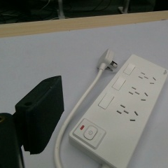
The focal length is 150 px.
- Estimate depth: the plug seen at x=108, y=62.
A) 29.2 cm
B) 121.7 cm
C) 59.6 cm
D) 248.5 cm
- A
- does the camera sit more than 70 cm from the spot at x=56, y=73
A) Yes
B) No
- B
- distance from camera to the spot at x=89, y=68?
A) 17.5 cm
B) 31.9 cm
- B
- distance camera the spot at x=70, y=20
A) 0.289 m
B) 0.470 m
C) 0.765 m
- B
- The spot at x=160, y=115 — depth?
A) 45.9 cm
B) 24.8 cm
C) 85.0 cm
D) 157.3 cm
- B
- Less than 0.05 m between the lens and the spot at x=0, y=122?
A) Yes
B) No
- B
